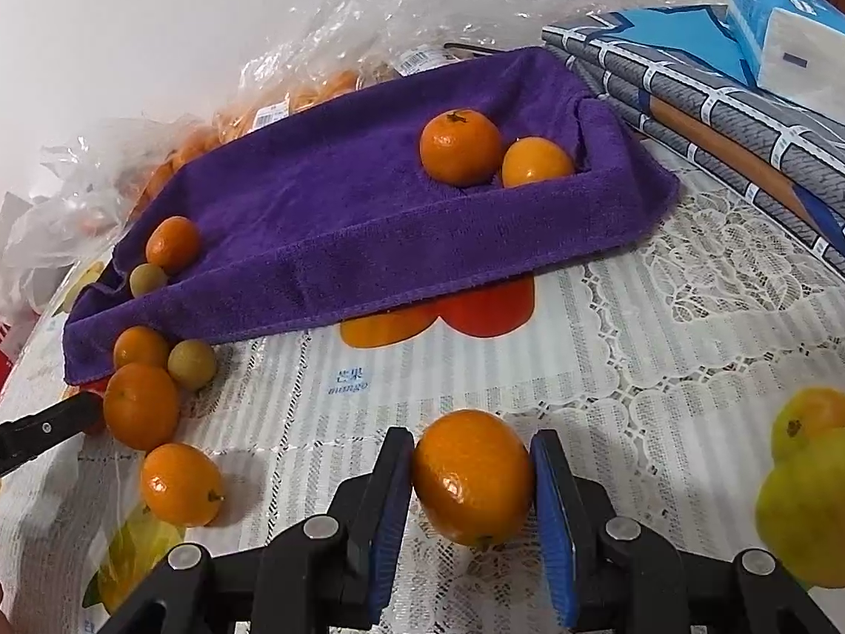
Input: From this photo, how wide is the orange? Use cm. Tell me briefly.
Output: Looks like 2.9cm.
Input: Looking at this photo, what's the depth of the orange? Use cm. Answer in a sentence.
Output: It's roughly 10.1cm from the lens.
